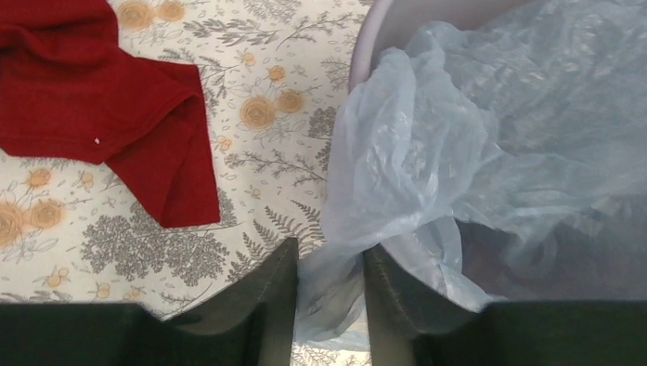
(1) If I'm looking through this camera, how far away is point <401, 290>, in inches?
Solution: 3.6
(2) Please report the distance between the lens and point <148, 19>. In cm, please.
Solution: 46.9
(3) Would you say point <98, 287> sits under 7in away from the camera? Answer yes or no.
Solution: No
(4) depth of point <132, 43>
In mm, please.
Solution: 460
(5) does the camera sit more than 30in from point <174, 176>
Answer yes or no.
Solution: No
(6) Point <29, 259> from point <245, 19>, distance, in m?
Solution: 0.346
